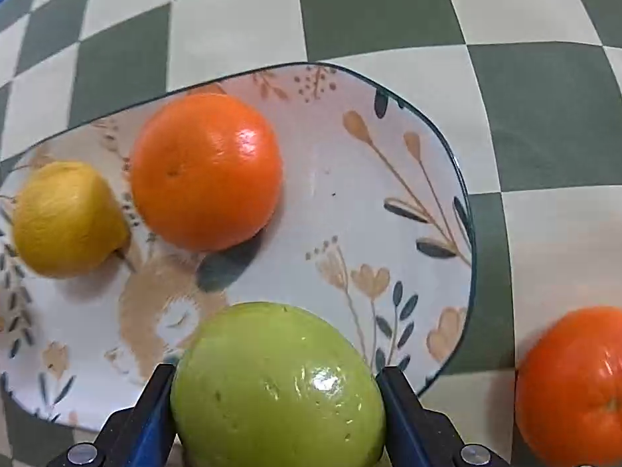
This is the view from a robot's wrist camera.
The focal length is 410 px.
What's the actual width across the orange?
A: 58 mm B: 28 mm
A
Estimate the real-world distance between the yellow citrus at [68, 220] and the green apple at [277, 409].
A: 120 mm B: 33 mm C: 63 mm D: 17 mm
A
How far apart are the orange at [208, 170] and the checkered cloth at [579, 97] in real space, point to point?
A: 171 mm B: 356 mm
A
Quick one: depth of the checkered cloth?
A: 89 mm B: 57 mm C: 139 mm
C
